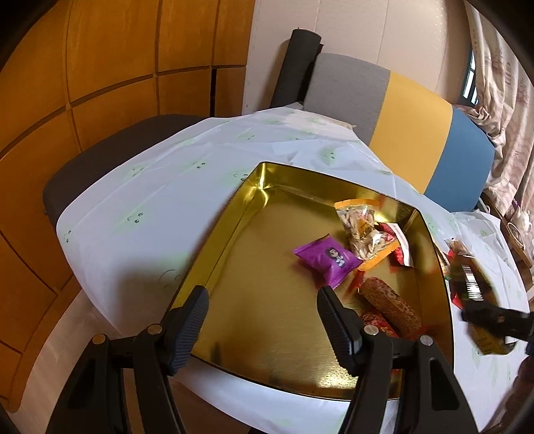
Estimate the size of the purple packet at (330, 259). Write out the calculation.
True size ≈ 5.6 cm
Endpoints: (311, 241), (347, 274)
Size in pixels = √((347 - 311)² + (274 - 241)²) = 49 px
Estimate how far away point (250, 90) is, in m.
1.20
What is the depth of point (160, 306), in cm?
18.8
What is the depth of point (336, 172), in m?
0.40
